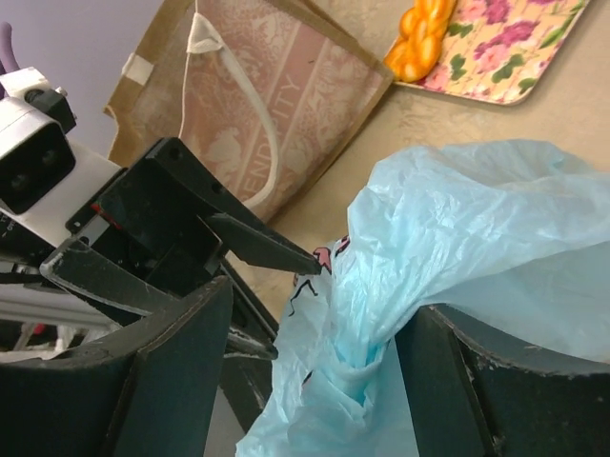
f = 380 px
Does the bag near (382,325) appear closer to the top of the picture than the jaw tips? no
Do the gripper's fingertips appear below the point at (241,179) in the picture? yes
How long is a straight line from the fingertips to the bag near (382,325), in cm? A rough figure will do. approx. 4 centimetres
